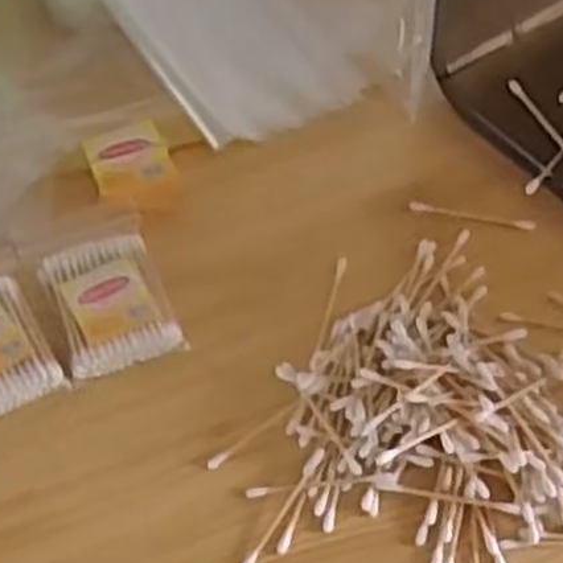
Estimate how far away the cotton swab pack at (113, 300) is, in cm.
54.5
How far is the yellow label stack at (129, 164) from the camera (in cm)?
57.6
